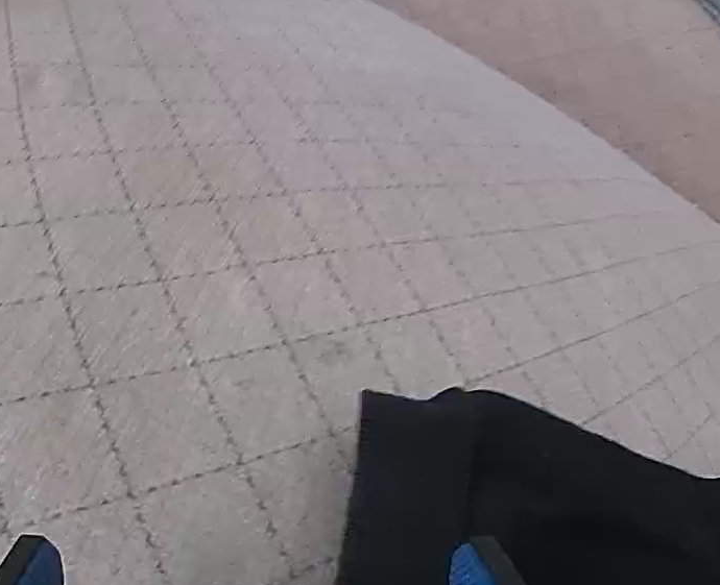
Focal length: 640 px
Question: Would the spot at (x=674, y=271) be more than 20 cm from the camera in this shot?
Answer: Yes

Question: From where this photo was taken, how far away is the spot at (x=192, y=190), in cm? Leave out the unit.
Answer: 23.9

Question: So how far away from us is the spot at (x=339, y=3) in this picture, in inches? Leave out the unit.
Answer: 18.9

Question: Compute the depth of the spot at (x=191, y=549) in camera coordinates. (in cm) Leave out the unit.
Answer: 14.3

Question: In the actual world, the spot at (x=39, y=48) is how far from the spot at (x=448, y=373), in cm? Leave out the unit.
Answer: 23.8

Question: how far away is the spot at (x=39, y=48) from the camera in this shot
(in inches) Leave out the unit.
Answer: 10.4

